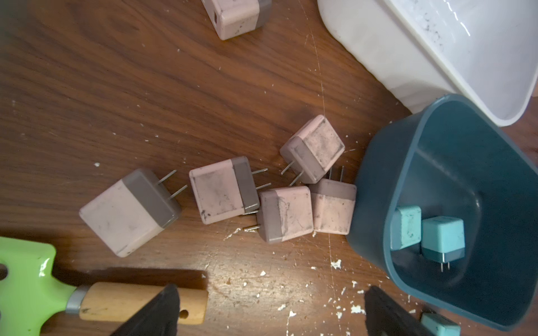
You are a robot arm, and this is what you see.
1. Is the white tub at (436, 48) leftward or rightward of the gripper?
right
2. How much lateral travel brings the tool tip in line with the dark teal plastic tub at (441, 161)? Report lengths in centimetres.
right by 21.7 centimetres
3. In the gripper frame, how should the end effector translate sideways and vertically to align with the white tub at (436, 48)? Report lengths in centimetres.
right by 13.0 centimetres, up by 10.6 centimetres
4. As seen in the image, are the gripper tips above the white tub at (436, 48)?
no
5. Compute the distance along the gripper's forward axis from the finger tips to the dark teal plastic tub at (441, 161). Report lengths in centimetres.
around 15.8 centimetres
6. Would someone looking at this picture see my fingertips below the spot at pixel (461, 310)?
no
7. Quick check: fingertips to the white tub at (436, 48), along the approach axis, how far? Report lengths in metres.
around 0.112 metres
